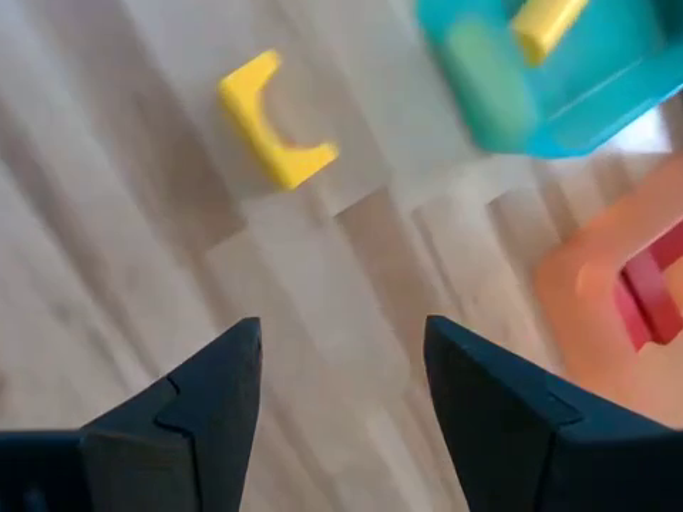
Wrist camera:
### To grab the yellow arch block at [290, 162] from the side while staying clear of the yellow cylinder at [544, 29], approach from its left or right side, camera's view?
left

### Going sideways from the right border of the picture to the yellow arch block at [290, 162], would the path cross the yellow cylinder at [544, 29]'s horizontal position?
yes

